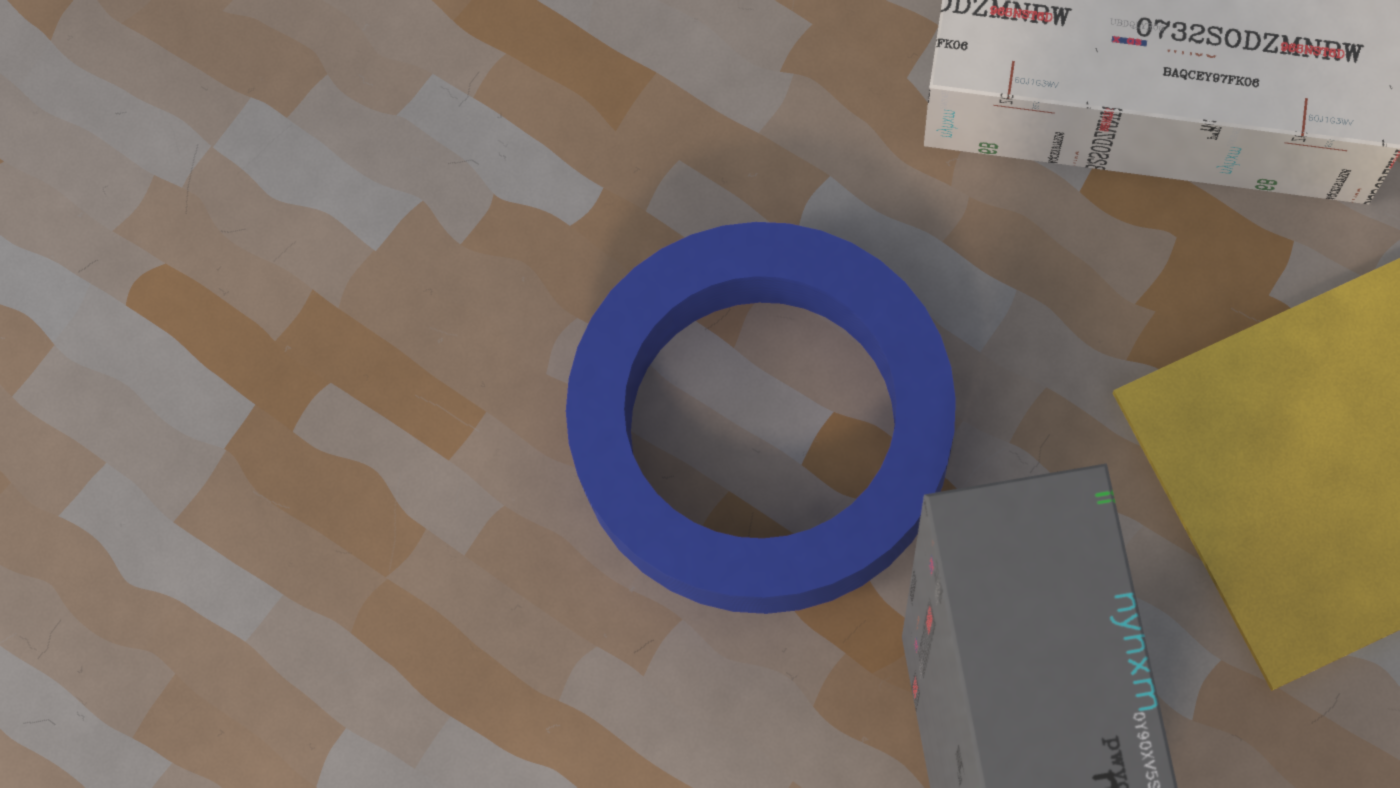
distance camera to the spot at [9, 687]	68.5 cm
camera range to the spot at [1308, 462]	68.0 cm
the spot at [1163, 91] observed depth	66.8 cm
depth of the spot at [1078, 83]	67.0 cm
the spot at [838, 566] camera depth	65.8 cm
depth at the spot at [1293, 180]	69.5 cm
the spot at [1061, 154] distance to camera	70.4 cm
